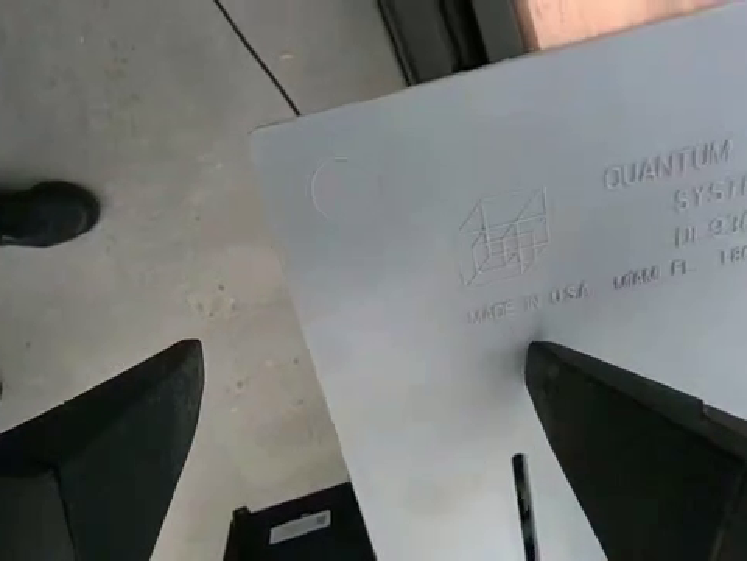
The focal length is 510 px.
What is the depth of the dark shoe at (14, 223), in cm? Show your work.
True size ≈ 9.4 cm
Opposite edges: (13, 193), (16, 246)
Size in the image = sqrt((16 - 13)^2 + (246 - 193)^2) = 53 px
Distance from the camera = focal length * true size / size in the image = 510 * 9.4 / 53 = 90.5 cm
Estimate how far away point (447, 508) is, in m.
0.134
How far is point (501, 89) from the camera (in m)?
0.095
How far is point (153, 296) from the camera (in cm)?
101.2
